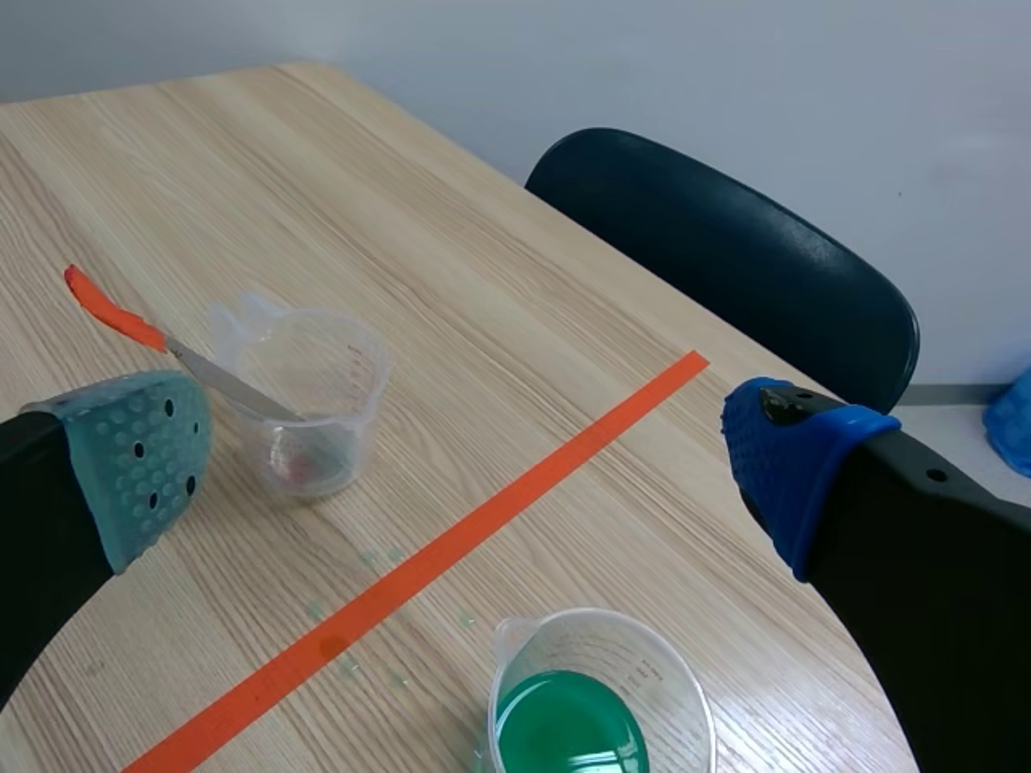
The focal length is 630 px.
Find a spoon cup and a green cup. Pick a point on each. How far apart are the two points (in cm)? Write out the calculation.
Spoon cup: at (314, 395), depth ~ 44.5 cm
Green cup: at (600, 715), depth ~ 30.6 cm
Offset in the image plane ~ 24.1 cm
Depth offset = 44.5 - 30.6 = 13.9 cm
Total distance = sqrt(offset in the image plane**2 + depth offset**2) = sqrt(24.1**2 + 13.9**2) = 27.8 cm
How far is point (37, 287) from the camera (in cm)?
46.7
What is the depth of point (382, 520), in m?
0.387
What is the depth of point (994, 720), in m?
0.065
